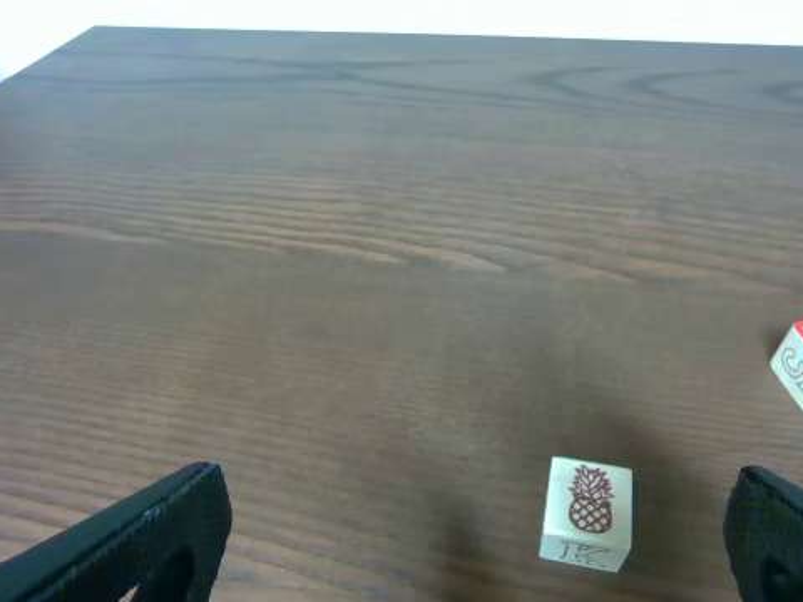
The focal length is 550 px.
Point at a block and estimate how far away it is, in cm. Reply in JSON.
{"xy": [586, 542], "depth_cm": 18.7}
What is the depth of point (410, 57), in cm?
53.1
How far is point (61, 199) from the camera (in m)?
0.39
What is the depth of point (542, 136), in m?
0.42
